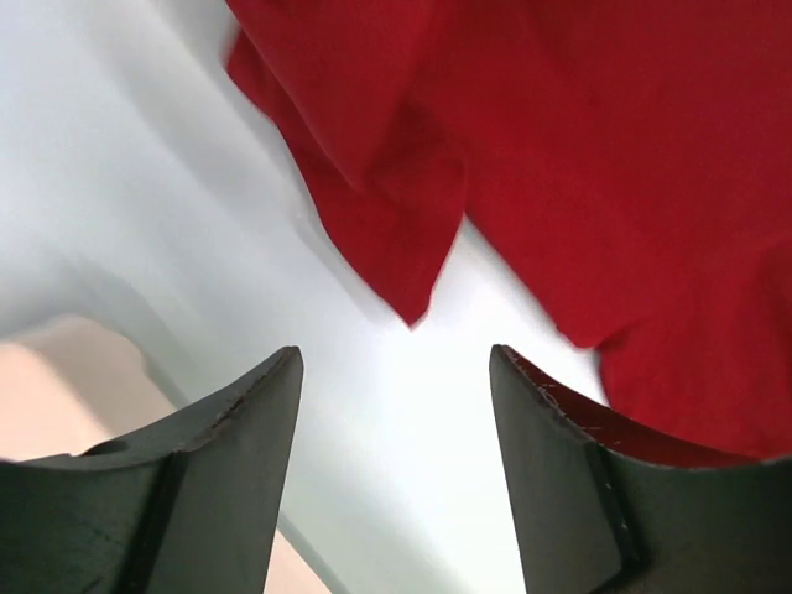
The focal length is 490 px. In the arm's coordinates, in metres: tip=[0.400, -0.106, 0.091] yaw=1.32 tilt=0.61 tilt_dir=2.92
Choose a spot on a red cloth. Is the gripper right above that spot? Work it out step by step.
Red cloth: at (609, 136)
Where the gripper would land: (400, 298)
Offset right in the picture ≈ 0.086 m
Offset up in the picture ≈ 0.068 m
Picture right, in the arm's axes = (cos(yaw), sin(yaw)) = (cos(1.32), sin(1.32)) = (0.248, 0.969)
Picture up, in the arm's axes = (-sin(yaw), cos(yaw)) = (-0.969, 0.248)
Move = offset right · picture right + offset up · picture up = 0.086 · (0.248, 0.969) + 0.068 · (-0.969, 0.248) = (-0.045, 0.100) m
Goal = tip + move = (0.400, -0.106) + (-0.045, 0.100) = (0.355, -0.006) m
Distance to move = √((-0.045)² + 0.100²) = 0.110 m
Lined up (within 0.02 m)? 0.110 ≥ 0.02, so no
